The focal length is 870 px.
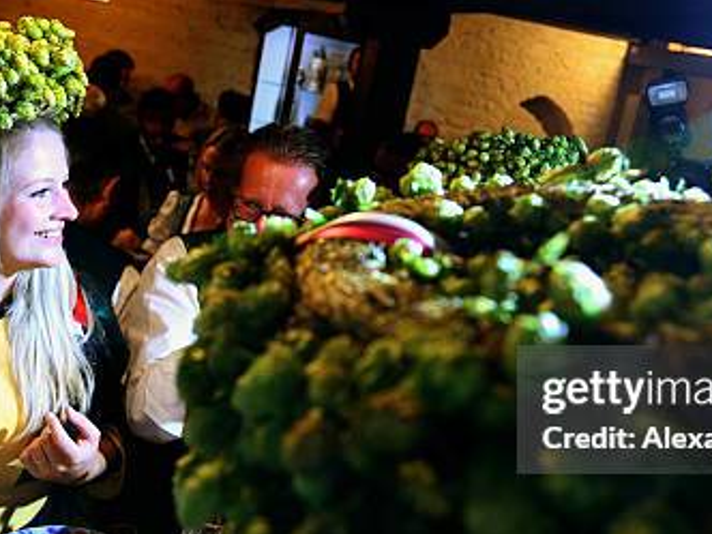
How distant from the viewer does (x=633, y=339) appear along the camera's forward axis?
0.47 meters

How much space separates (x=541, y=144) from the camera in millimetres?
1321

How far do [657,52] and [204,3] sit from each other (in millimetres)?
4963

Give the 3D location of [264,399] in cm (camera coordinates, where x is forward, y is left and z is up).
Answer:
(50, 5, -8)

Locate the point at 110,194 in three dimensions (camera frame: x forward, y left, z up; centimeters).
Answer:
(526, 145, 43)

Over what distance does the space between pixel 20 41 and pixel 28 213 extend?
1.36 ft

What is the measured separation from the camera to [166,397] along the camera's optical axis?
8.18ft

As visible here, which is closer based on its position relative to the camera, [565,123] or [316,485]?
[316,485]

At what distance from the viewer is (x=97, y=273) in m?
3.05

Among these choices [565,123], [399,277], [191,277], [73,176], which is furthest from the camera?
[565,123]

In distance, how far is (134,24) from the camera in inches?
361

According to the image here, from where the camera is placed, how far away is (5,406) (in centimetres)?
212

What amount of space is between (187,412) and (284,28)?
21.8 ft

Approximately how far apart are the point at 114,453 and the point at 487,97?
805 cm

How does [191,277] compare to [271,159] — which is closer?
[191,277]

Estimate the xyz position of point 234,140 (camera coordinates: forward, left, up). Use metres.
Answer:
(3.52, 0.48, 0.51)

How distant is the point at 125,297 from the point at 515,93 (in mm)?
7082

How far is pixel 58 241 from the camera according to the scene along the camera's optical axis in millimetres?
2132

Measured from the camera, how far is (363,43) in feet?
17.6

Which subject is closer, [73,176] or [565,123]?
[73,176]

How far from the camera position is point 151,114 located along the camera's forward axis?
681cm

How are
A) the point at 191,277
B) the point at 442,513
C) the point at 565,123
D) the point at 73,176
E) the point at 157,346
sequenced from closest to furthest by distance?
1. the point at 442,513
2. the point at 191,277
3. the point at 157,346
4. the point at 73,176
5. the point at 565,123

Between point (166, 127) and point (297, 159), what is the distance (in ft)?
13.4
